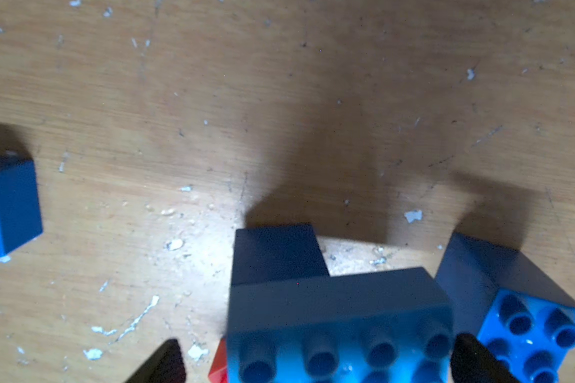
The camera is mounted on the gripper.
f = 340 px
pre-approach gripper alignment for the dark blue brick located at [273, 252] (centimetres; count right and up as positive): -1.4, 0.8
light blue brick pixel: [338, 365]
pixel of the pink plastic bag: Not found.
